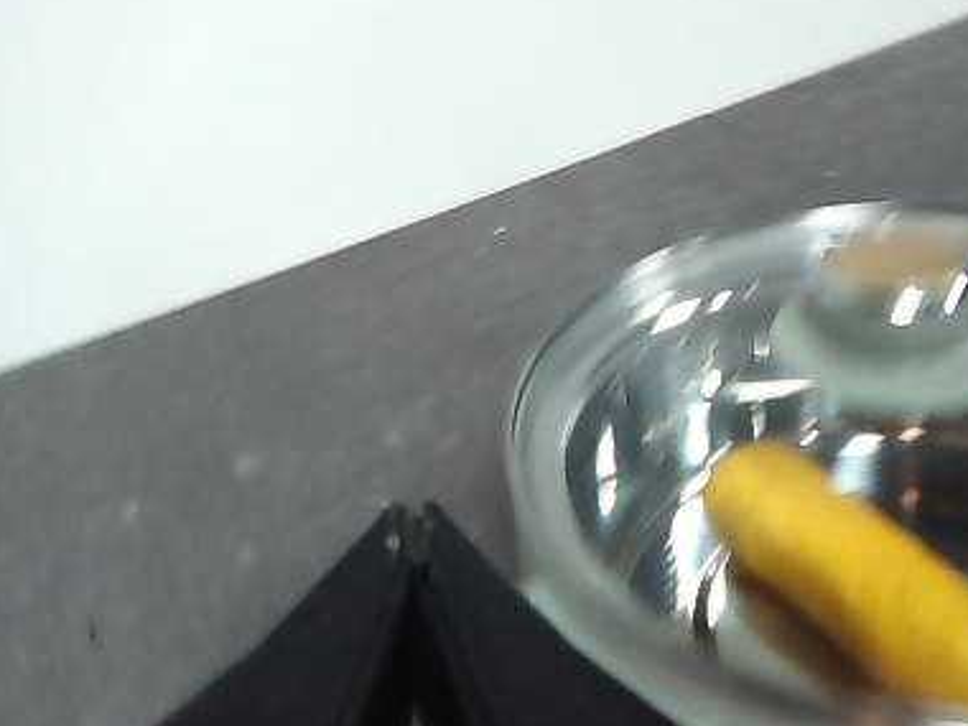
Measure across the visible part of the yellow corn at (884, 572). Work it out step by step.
True size ≈ 4.4 cm
Edges: (829, 637), (915, 537)
Apparent size = sqrt((915 - 829)^2 + (637 - 537)^2) = 132 px
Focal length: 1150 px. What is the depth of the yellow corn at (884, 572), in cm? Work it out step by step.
Depth = focal length * true size / apparent size = 1150 * 4.4 / 132 = 38.3 cm
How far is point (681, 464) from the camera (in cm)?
44.6
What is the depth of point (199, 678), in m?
0.513
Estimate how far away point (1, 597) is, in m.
0.587
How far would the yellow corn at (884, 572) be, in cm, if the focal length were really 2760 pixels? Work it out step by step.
Depth = focal length * true size / apparent size = 2760 * 4.4 / 132 = 92.0 cm
